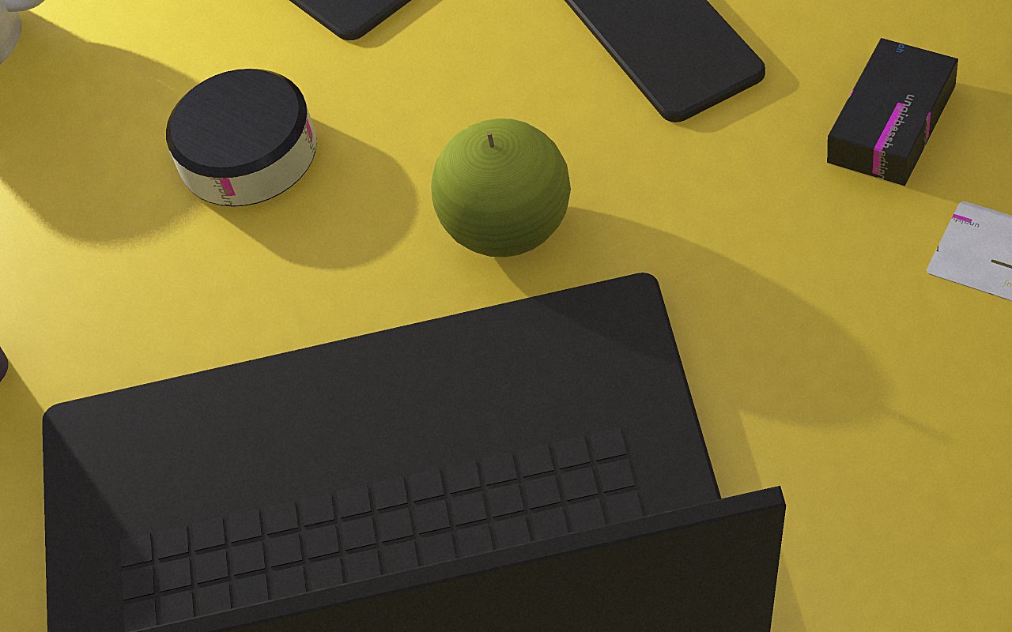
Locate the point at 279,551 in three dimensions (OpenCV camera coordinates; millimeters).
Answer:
(-114, 119, 893)

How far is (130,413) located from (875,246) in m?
0.41

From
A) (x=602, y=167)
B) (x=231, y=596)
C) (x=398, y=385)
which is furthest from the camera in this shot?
(x=602, y=167)

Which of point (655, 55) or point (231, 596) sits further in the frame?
point (655, 55)

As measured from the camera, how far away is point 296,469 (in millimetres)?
922

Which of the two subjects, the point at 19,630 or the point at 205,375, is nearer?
the point at 19,630

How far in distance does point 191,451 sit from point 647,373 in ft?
0.80

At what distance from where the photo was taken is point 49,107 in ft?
3.67

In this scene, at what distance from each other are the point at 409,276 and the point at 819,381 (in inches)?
9.35

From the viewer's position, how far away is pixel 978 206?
975 mm

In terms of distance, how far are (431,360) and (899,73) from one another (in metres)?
0.31

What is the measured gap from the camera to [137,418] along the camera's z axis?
0.95m

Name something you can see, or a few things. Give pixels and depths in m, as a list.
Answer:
- can [241,137]: 1.032 m

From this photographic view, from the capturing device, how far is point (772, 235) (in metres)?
0.98

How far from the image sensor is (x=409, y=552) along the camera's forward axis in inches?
34.77

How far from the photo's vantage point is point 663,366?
3.046 feet

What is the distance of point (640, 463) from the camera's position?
2.941ft

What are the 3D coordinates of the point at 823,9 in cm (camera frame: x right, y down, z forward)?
(19.3, -18.7, 107.8)
